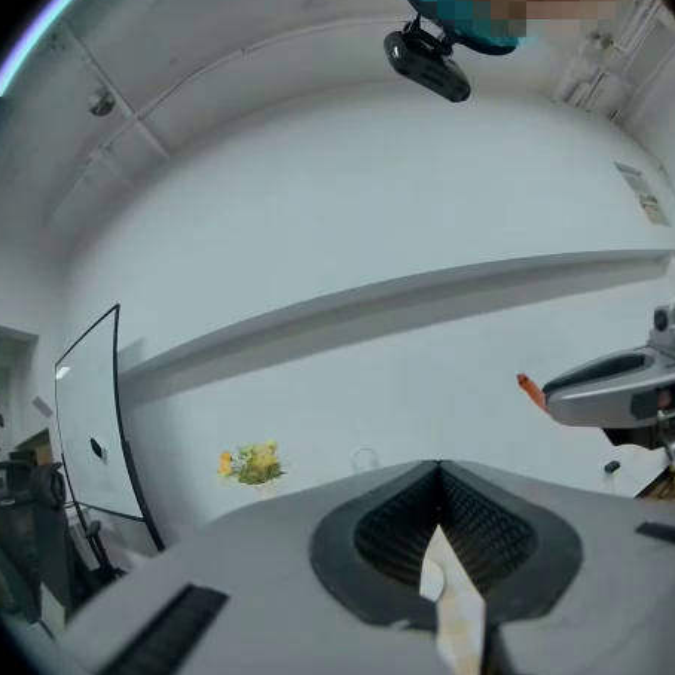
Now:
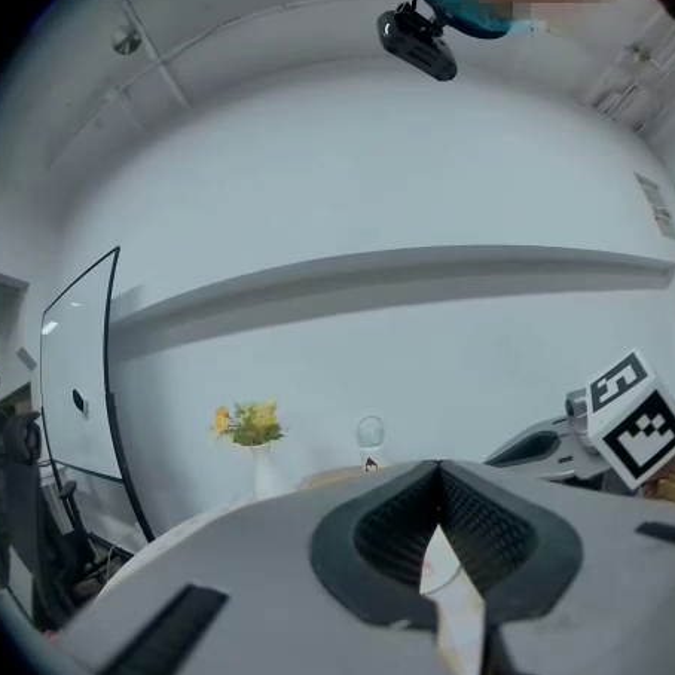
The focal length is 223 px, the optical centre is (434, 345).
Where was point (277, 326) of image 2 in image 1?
[273, 367]
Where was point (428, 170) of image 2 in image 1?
[399, 197]
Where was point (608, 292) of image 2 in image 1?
[602, 291]
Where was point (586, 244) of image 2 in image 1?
[570, 247]
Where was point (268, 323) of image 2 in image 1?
[264, 364]
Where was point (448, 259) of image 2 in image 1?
[429, 284]
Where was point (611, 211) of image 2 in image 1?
[595, 207]
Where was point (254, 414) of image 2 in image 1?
[256, 455]
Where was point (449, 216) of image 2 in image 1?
[423, 241]
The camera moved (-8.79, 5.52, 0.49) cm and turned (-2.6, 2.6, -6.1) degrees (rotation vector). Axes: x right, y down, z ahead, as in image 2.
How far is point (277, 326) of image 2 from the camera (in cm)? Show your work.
In image 1: (273, 367)
Lens distortion: too large to triangulate
Depth ≈ 77.7 cm
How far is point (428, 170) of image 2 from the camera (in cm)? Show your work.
In image 1: (399, 197)
Lens distortion: too large to triangulate
Depth ≈ 77.5 cm
